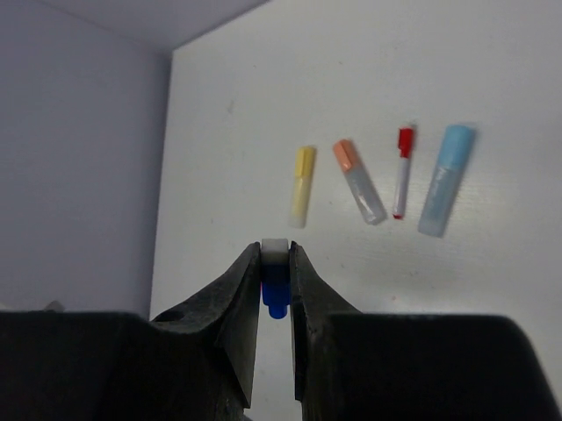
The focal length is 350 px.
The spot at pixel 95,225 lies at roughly 754 mm from the camera.
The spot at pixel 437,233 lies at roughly 371 mm from the camera.
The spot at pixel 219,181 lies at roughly 650 mm from the camera.
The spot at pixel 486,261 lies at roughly 338 mm from the camera.
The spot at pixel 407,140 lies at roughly 390 mm from the camera.
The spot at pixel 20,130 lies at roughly 651 mm from the camera.
